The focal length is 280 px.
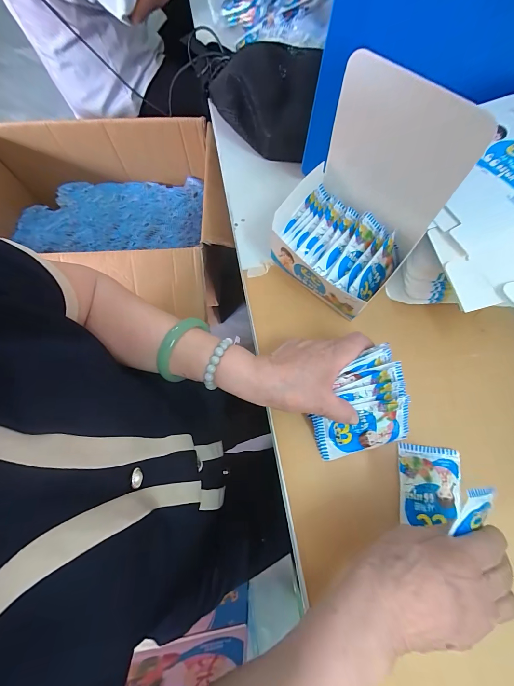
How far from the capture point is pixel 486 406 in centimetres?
35.5

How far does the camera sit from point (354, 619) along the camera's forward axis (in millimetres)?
212

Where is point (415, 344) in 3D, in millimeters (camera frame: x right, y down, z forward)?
(213, 2, 381)

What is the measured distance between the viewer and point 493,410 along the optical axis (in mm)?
352

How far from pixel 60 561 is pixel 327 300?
34.4 cm

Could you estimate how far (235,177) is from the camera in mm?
472

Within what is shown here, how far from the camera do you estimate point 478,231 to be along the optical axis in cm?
30.6

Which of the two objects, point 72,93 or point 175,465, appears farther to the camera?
point 72,93

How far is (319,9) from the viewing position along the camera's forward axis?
17.90 inches

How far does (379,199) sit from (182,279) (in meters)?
0.369

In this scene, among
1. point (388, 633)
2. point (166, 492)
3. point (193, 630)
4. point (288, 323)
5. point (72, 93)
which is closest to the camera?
point (388, 633)

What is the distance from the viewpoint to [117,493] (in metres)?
0.232

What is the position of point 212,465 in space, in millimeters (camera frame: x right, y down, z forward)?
(-62, 172, 398)

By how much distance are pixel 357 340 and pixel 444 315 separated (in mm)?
168

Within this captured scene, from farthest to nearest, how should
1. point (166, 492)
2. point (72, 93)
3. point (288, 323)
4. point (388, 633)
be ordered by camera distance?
point (72, 93) > point (288, 323) > point (166, 492) > point (388, 633)

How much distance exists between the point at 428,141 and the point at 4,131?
87.2 centimetres

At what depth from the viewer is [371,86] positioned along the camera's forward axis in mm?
237

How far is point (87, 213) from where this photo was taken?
2.481 ft

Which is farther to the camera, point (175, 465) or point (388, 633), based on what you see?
point (175, 465)

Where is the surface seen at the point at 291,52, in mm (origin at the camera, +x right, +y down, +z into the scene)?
(50, -423, 414)

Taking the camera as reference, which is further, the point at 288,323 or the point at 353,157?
the point at 288,323

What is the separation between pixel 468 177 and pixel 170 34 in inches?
41.12

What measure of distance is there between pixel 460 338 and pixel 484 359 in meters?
0.036
